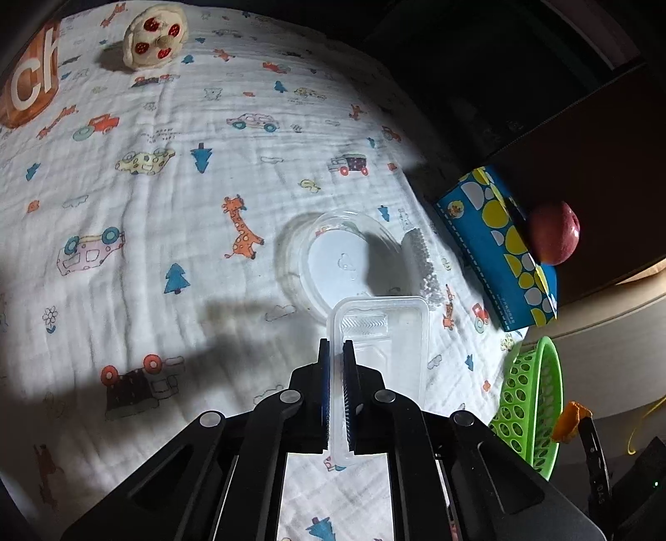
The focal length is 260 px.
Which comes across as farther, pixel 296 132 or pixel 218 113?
pixel 296 132

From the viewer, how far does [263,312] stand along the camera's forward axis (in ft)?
0.50

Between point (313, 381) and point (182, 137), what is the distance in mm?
204

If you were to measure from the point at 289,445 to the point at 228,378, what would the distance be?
78 millimetres

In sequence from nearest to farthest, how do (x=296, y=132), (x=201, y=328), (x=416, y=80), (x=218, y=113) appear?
(x=201, y=328), (x=218, y=113), (x=296, y=132), (x=416, y=80)

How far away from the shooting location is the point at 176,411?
0.11 meters

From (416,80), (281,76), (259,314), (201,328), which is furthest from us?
(416,80)

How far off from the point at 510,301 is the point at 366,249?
0.744ft

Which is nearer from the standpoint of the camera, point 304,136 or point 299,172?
point 299,172

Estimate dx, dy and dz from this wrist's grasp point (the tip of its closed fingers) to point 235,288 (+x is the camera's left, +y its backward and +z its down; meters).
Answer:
(0.059, -0.018, -0.032)

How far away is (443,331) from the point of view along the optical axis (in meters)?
0.23

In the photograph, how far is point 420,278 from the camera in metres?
0.19

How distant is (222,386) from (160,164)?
0.522ft

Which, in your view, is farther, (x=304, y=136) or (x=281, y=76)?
(x=281, y=76)

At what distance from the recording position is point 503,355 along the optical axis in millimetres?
281

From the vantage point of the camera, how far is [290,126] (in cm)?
22.5

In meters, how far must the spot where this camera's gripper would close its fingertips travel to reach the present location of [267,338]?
0.04

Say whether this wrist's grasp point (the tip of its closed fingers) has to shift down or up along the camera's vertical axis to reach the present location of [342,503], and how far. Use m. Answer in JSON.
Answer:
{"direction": "down", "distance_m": 0.115}

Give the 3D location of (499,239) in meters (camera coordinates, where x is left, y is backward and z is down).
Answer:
(-0.201, -0.258, -0.052)

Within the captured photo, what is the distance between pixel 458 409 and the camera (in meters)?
0.21

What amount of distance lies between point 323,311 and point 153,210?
13.6cm

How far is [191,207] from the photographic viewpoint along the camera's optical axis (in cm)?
14.8

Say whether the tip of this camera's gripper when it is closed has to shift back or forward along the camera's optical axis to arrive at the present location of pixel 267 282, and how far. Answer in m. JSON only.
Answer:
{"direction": "forward", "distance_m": 0.031}

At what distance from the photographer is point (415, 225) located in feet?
0.89

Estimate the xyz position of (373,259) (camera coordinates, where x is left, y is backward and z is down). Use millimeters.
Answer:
(-35, -217, -20)

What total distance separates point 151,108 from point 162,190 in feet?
0.35

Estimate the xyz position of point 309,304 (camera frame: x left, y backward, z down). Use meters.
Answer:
(0.016, -0.171, 0.014)
